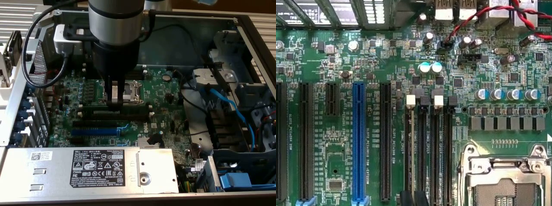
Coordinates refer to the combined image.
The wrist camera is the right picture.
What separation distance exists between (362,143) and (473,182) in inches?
3.66

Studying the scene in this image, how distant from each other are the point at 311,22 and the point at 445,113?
0.12 meters

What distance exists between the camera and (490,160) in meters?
0.20

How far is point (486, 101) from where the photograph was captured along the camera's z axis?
0.20 meters

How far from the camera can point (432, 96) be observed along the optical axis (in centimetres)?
19.2

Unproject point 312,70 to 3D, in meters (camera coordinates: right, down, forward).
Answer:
(-0.080, -0.026, 0.187)

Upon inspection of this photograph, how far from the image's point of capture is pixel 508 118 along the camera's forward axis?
0.20 m

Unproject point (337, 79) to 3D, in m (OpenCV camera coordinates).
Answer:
(-0.061, -0.018, 0.190)

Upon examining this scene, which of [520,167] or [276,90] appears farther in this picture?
[520,167]

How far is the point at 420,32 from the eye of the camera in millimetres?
197

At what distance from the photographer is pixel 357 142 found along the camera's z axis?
183mm

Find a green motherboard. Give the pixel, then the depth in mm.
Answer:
(382, 61), 194 mm

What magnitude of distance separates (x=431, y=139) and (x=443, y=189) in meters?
0.04

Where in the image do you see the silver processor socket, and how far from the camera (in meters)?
(505, 193), 0.199 meters

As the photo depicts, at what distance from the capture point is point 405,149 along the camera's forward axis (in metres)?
0.19

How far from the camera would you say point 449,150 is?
0.20m

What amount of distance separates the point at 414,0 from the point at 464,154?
0.12 m
